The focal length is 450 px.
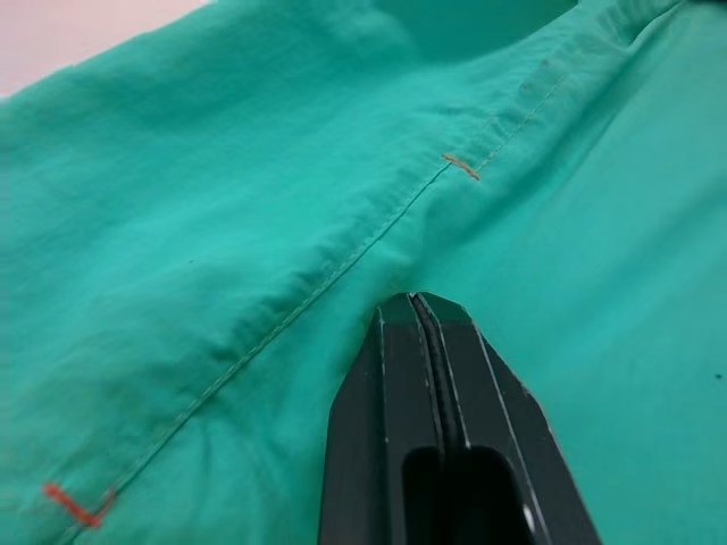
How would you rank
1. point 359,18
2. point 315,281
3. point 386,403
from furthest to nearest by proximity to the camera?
1. point 359,18
2. point 315,281
3. point 386,403

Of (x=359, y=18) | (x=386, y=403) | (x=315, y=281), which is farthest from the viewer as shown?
(x=359, y=18)

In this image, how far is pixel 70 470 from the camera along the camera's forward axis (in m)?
0.066

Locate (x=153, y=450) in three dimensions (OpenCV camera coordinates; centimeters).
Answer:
(-3.3, 2.8, 7.0)

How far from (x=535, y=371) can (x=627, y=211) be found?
0.162 ft

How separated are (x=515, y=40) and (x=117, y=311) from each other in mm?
126

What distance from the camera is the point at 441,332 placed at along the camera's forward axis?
72 mm

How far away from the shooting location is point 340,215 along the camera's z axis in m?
0.097

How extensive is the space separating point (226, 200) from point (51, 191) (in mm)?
39

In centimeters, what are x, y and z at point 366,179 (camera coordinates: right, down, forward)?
(0.1, -2.1, 10.3)

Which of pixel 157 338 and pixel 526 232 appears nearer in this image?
pixel 157 338

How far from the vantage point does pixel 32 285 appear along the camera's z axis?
0.091m

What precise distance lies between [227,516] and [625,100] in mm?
140

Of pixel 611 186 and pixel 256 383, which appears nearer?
pixel 256 383

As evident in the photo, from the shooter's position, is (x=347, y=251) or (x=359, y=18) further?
(x=359, y=18)

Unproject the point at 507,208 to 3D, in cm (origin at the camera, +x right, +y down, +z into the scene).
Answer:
(3.4, -1.5, 10.7)

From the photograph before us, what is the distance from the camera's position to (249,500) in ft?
0.227

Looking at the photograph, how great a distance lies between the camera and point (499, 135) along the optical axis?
0.110 metres

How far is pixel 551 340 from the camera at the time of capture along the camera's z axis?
9.4 centimetres

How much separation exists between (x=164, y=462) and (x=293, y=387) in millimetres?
23

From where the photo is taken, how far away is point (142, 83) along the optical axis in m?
0.109

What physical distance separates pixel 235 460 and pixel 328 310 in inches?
1.21

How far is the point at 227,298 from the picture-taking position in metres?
0.083
